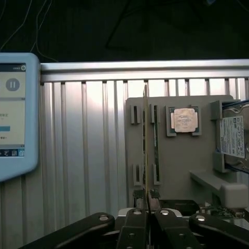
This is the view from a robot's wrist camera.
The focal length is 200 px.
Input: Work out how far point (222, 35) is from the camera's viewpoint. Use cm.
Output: Roughly 123.5cm.
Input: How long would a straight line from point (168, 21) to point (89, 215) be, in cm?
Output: Roughly 121.7cm.
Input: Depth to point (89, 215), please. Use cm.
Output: Roughly 38.6cm.
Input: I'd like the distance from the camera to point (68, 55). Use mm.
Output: Roughly 1238mm.
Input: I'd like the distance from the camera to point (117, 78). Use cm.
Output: Roughly 39.7cm.
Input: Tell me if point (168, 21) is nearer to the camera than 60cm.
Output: No.
